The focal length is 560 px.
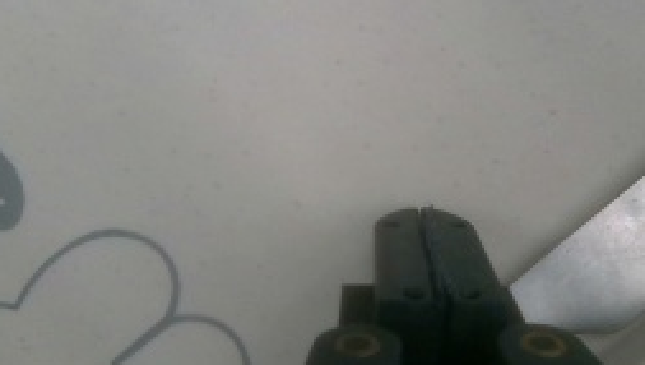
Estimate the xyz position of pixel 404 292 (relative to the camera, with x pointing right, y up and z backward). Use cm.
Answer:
(1.1, -1.5, -7.4)

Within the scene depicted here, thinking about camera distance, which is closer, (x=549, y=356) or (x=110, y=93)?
(x=549, y=356)

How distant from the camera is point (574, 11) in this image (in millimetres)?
108

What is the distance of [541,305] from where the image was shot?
0.104 meters

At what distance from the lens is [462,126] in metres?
0.110

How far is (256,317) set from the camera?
4.47 inches

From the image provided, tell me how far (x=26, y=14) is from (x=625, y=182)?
125mm

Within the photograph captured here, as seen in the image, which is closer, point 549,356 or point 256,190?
point 549,356

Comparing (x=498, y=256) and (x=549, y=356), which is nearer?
(x=549, y=356)

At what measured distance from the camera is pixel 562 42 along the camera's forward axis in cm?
10.8

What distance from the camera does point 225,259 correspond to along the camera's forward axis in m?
0.114

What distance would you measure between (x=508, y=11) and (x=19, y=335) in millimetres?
120

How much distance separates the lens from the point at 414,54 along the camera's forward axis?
0.111 metres

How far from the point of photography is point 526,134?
4.27 inches

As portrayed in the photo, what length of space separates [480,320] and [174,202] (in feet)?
0.225

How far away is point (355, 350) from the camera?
0.067 m

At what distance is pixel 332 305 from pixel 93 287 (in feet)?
0.162

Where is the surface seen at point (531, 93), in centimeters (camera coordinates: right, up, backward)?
(4.2, 1.8, -10.9)

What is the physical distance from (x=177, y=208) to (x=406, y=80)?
0.053m

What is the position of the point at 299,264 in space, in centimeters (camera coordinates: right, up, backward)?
(-0.4, -1.7, -11.3)
